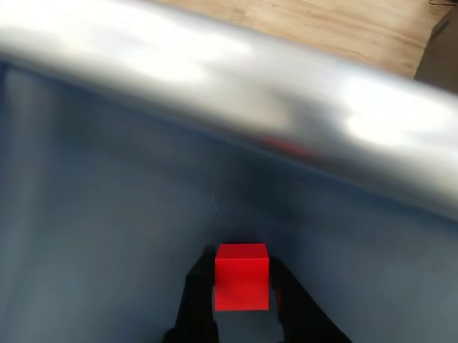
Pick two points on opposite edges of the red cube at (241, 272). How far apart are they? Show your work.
True size ≈ 3.7 cm
Edge pixels: (241, 243), (241, 310)
Size in pixels = 310 - 243 = 67 px
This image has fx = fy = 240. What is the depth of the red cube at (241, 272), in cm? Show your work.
Distance from the camera = focal length · true size / size in pixels = 240 · 3.7 / 67 = 13.3 cm
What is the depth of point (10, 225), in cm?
16.3
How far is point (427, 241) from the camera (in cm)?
13.4
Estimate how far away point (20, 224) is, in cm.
16.2
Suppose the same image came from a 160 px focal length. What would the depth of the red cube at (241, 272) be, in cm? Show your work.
Distance from the camera = focal length · true size / size in pixels = 160 · 3.7 / 67 = 8.8 cm
